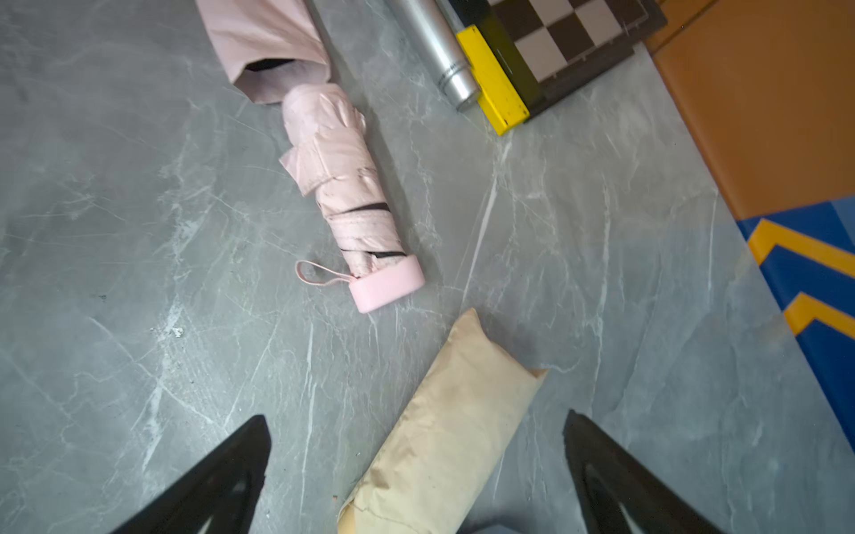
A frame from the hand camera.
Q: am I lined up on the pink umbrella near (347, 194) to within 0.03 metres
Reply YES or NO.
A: NO
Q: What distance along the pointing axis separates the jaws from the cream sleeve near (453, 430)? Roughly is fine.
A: 0.07 metres
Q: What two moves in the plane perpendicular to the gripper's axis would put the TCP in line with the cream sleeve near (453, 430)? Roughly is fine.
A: right 0.02 metres, down 0.10 metres
